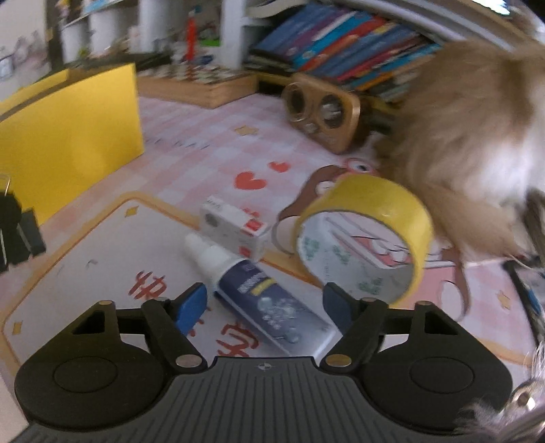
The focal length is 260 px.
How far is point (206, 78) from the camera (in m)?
0.406
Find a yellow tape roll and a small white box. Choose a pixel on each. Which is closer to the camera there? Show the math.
Yellow tape roll: at (368, 232), depth ≈ 22.6 cm
Small white box: at (235, 228), depth ≈ 17.6 cm
Comparison: 17.6 < 22.6
Closer: small white box
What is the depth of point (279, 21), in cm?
46.3
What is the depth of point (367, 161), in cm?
32.3
